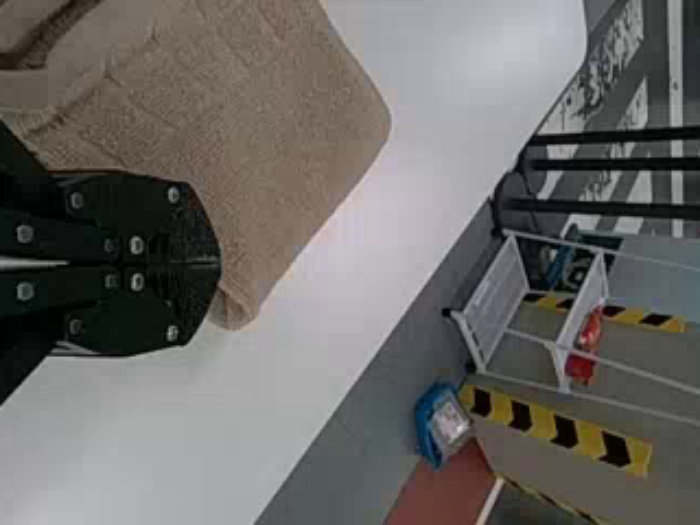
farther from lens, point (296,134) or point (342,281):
point (342,281)
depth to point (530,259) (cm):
250
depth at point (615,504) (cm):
195
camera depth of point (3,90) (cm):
20
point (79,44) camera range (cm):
21
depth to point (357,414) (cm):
171
